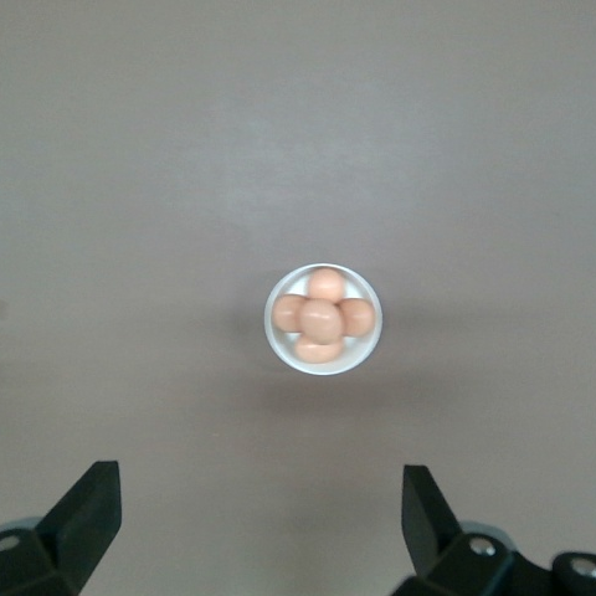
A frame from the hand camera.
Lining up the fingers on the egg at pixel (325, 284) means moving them 4.3 cm right and 3.6 cm up.
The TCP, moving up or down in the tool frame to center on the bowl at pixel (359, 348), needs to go 3.3 cm down.
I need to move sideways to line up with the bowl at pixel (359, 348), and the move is 8.1 cm right.
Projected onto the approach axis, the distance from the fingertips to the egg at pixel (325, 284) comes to 33.8 cm.
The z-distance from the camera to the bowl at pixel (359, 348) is 51.8 cm.
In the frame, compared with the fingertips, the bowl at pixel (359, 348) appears higher.
